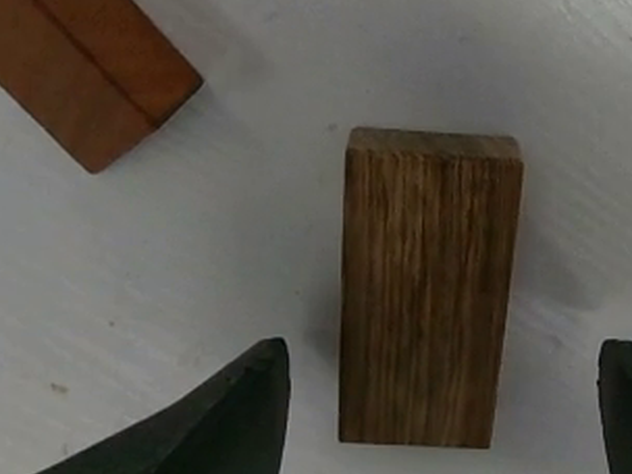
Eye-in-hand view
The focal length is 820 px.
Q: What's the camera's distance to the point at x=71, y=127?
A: 13.9 cm.
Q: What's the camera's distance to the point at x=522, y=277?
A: 15.4 cm.
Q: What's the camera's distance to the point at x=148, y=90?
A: 13.1 cm.
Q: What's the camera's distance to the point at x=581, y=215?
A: 14.7 cm.
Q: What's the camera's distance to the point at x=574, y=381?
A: 16.2 cm.
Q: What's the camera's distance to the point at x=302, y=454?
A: 17.8 cm.
